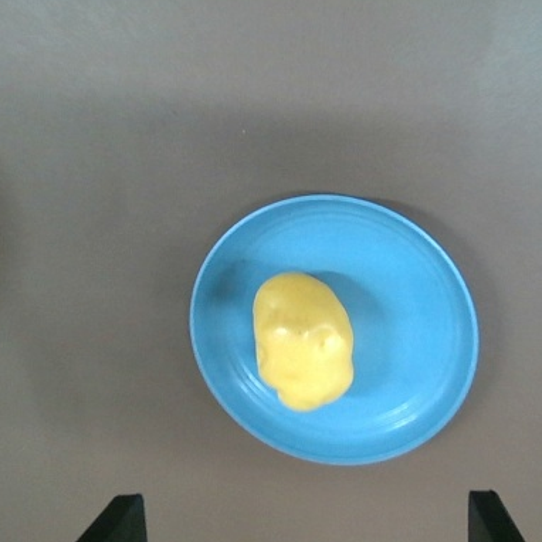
<question>which direction does the blue plate at (x=440, y=373) have to move sideways to be centered in the pic? Return JSON.</question>
<answer>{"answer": "left"}</answer>
<question>Does the yellow potato appear to the left or to the right of the blue plate at (x=440, y=373) in the frame? Return JSON.</question>
<answer>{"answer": "left"}</answer>
<question>Determine whether a 0.097 metres forward translation of the gripper leaves the fingertips short of the point level with the blue plate at (x=440, y=373). Return JSON.</question>
<answer>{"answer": true}</answer>
<question>Moving the gripper 0.3 metres ahead, are its fingertips left short of the yellow potato? Return JSON.</question>
<answer>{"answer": false}</answer>
